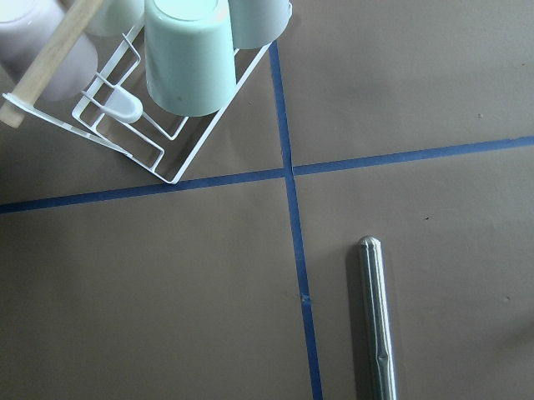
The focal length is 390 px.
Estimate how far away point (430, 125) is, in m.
0.407
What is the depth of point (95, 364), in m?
0.407
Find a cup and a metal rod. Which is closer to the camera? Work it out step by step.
Cup: at (188, 32), depth ≈ 26.0 cm
Metal rod: at (373, 279), depth ≈ 38.6 cm
Compare the depths: 26.0 < 38.6
Closer: cup
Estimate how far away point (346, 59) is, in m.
0.412
